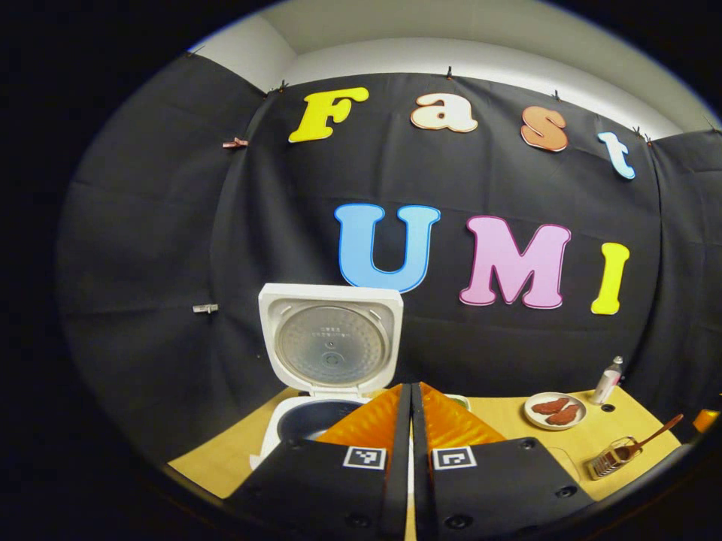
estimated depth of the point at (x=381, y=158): 28.4 inches.
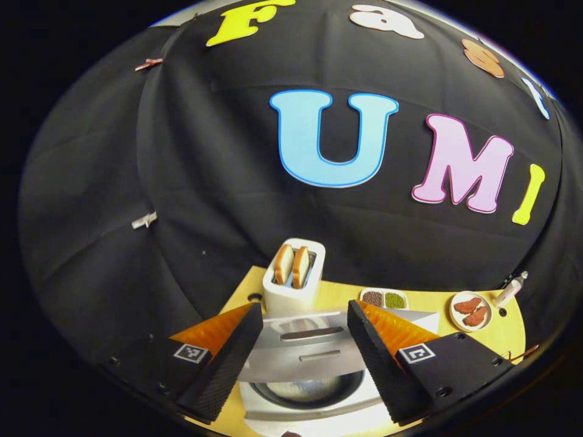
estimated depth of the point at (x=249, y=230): 24.8 inches.
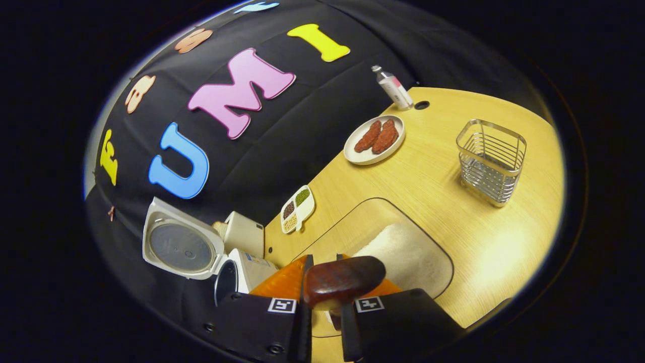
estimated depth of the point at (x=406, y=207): 11.0 inches.
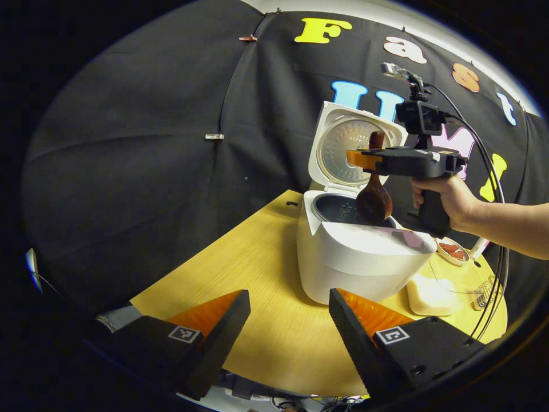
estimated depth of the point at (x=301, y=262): 13.4 inches.
